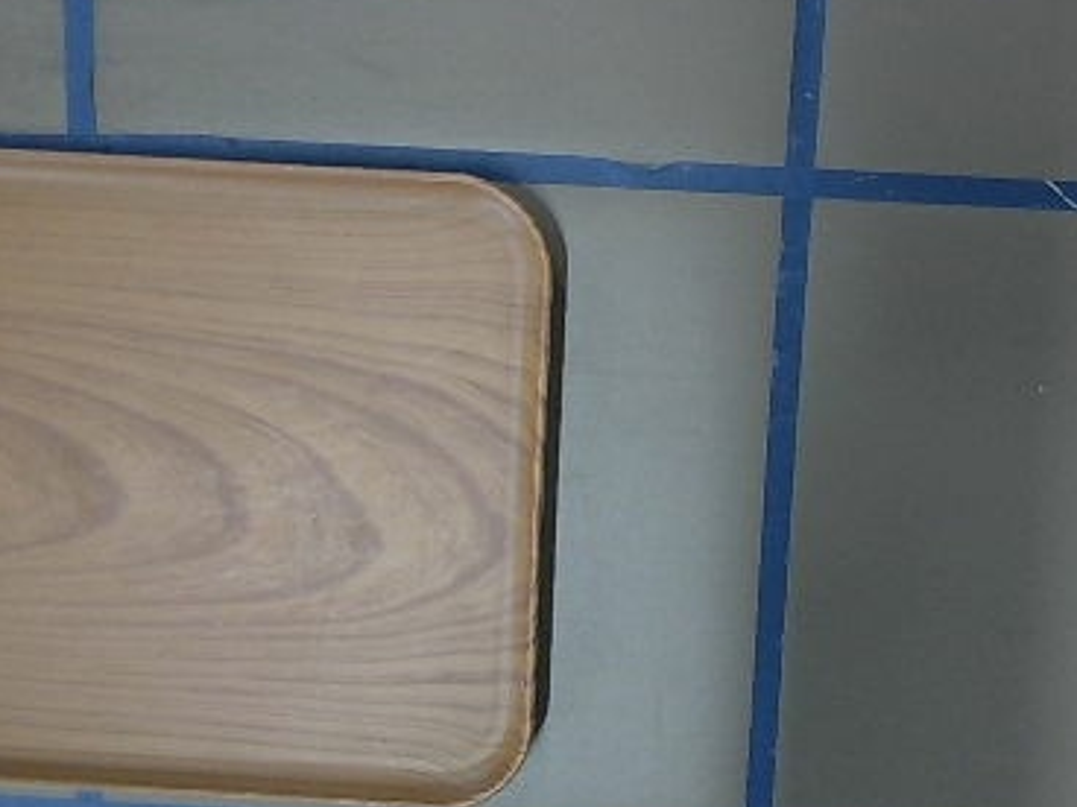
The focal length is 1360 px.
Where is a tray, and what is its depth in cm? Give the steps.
Pixel: (153, 451)
Opposite edges: (127, 784), (159, 162)
Size in the image = √((159 − 127)² + (784 − 162)²) = 623 px
Physical size ≈ 22.6 cm
Depth = focal length × physical size / size in the image = 1360 × 22.6 / 623 = 49.3 cm
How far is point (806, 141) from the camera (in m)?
0.462
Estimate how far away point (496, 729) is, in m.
0.490
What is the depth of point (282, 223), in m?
0.467
